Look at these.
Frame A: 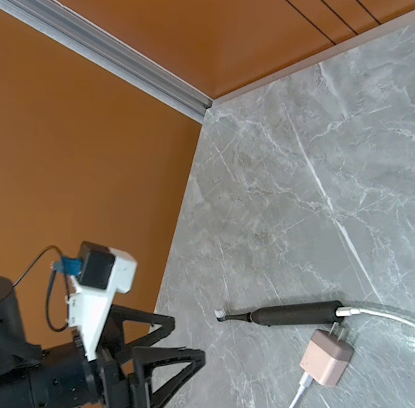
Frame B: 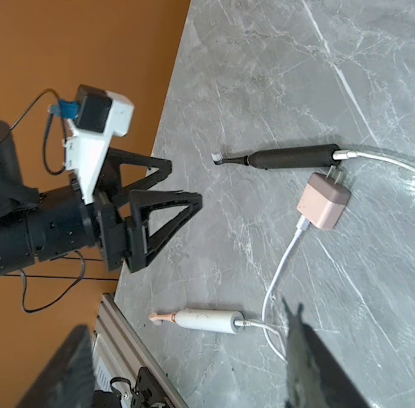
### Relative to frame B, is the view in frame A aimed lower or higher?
higher

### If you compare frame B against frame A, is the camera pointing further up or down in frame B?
down

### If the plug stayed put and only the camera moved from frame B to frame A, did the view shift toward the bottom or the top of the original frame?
the top

